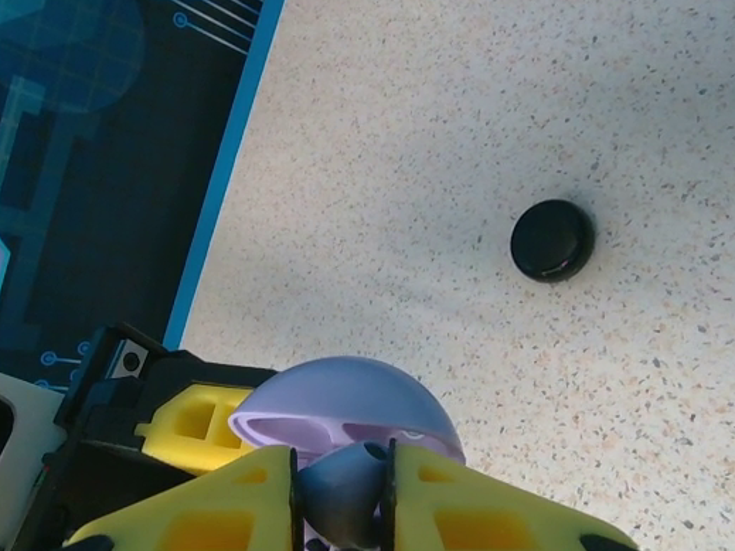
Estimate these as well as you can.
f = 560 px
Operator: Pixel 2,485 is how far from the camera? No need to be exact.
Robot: Roughly 13 cm.
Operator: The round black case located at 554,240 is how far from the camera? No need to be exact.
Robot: Roughly 32 cm.
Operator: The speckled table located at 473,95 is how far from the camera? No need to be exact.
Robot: Roughly 41 cm.
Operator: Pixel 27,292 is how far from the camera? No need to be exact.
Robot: Roughly 63 cm.
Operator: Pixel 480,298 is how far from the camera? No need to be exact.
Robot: Roughly 37 cm.
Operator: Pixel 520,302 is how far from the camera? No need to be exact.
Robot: Roughly 35 cm.
